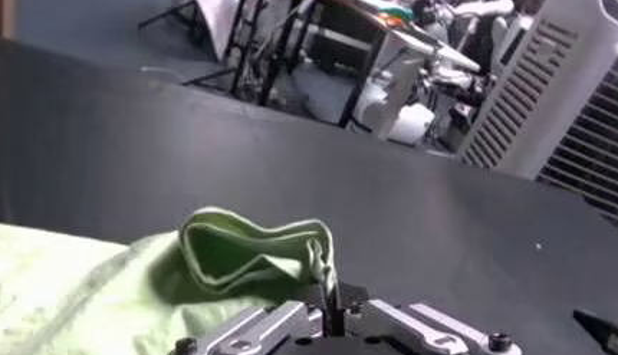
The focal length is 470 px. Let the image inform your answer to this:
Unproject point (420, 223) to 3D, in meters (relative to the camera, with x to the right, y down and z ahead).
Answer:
(0.128, 0.053, 0.542)

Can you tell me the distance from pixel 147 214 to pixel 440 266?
0.290 m

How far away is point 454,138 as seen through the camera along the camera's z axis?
137.88 inches

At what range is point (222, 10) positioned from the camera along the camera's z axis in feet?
10.545

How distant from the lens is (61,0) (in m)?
3.013

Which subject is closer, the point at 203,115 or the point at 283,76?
the point at 203,115

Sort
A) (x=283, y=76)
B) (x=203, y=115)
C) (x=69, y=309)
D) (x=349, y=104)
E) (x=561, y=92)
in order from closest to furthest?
(x=69, y=309) → (x=203, y=115) → (x=561, y=92) → (x=349, y=104) → (x=283, y=76)

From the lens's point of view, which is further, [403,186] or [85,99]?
[403,186]

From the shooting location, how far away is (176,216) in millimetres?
390

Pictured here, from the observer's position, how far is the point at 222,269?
0.999 feet

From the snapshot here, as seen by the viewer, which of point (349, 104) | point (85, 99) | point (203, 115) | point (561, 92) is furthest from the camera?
point (349, 104)

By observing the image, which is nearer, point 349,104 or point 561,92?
point 561,92

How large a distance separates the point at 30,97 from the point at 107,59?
7.531 feet

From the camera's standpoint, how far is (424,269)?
46.6 cm

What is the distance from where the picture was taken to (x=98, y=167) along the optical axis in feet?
1.328

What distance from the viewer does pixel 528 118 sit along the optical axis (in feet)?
4.499

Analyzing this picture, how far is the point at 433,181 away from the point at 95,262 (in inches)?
18.46

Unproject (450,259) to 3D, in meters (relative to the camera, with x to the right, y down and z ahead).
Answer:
(0.151, 0.087, 0.500)

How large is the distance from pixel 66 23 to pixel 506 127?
8.193 ft

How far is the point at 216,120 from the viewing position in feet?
1.834

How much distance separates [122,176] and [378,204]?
276mm

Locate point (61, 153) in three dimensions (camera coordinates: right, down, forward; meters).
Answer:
(-0.211, -0.021, 0.402)

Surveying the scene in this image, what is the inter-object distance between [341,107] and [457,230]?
278.9 centimetres
